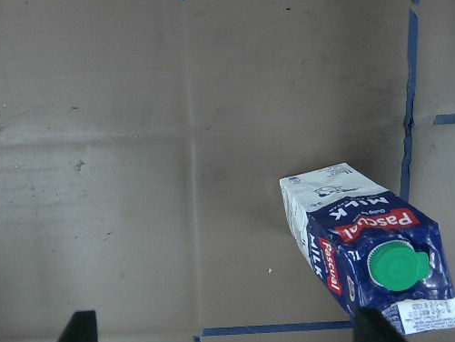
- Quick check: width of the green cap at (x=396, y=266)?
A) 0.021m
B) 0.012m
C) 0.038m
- C
